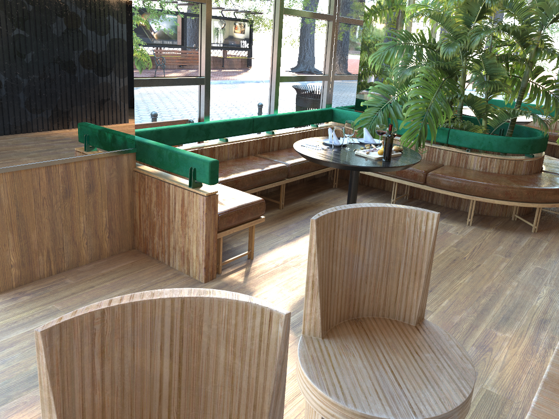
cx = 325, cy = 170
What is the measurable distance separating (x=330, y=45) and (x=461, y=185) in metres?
2.38

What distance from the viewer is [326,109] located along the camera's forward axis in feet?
19.0

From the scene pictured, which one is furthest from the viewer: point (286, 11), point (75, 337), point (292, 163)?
point (286, 11)

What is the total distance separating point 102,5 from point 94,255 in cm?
170

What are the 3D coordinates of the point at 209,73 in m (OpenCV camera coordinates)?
(-1.06, -0.88, 4.39)

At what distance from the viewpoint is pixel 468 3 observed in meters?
5.22

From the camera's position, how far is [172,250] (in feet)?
11.1

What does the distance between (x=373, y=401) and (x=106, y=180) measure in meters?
2.70

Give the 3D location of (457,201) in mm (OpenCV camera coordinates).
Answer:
(1406, 330, 5182)

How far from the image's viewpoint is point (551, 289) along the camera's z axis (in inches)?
141

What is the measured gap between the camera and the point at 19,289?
3.00 m

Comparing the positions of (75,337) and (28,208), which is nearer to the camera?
(75,337)

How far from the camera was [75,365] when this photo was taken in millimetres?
900

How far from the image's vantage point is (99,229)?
340cm

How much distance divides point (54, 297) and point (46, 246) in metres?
0.36

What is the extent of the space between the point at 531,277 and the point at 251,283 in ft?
7.05

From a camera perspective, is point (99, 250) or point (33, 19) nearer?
point (33, 19)

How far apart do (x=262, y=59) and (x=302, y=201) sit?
152cm

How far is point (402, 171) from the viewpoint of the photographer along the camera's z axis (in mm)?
4930

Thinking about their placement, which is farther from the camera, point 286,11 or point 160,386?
point 286,11

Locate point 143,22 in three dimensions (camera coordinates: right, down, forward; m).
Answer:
(-1.43, -1.17, 3.82)

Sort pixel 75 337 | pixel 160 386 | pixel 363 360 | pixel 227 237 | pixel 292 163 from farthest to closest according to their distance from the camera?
1. pixel 292 163
2. pixel 227 237
3. pixel 363 360
4. pixel 160 386
5. pixel 75 337

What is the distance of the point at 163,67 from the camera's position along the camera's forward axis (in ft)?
13.3
